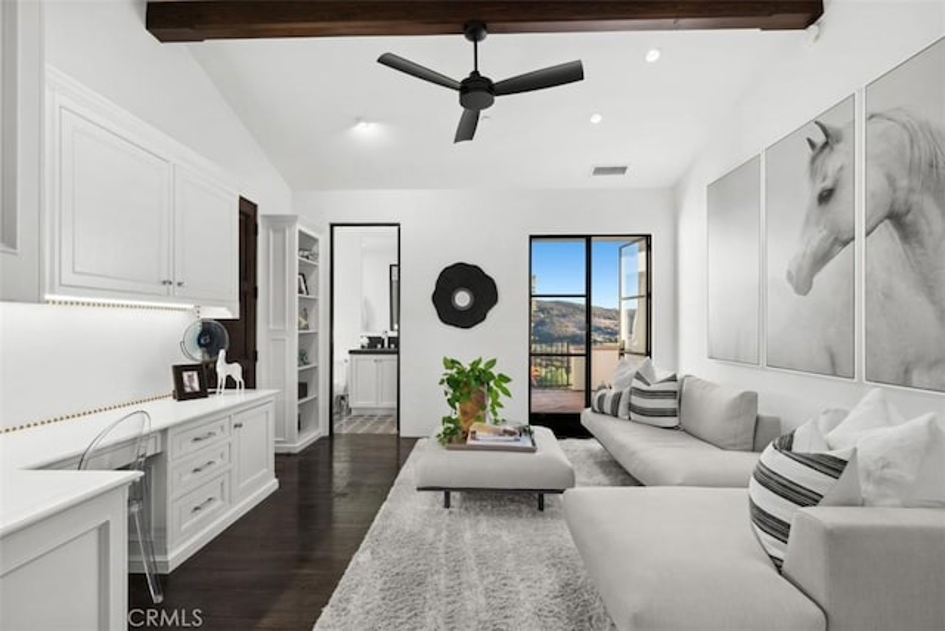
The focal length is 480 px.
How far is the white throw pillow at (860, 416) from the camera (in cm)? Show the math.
Edge pixels: (825, 438), (892, 404)
Real size ~ 29.8 cm
Size in the image = sqrt((892 - 825)**2 + (438 - 404)**2) = 75 px
Distance = focal length * real size / size in the image = 480 * 29.8 / 75 = 190.7 cm
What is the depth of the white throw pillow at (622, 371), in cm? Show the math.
Edge pixels: (632, 356), (615, 390)
Real size ~ 34.1 cm
Size in the image = sqrt((632 - 615)**2 + (390 - 356)**2) = 38 px
Distance = focal length * real size / size in the image = 480 * 34.1 / 38 = 430.7 cm
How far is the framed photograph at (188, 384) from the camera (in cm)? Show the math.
Edge pixels: (190, 363), (190, 399)
Real size ~ 23.7 cm
Size in the image = 399 - 363 = 36 px
Distance = focal length * real size / size in the image = 480 * 23.7 / 36 = 316.0 cm
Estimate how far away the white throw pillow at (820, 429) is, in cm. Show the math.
Edge pixels: (792, 449), (846, 410)
Real size ~ 24.1 cm
Size in the image = sqrt((846 - 792)**2 + (449 - 410)**2) = 67 px
Distance = focal length * real size / size in the image = 480 * 24.1 / 67 = 172.7 cm
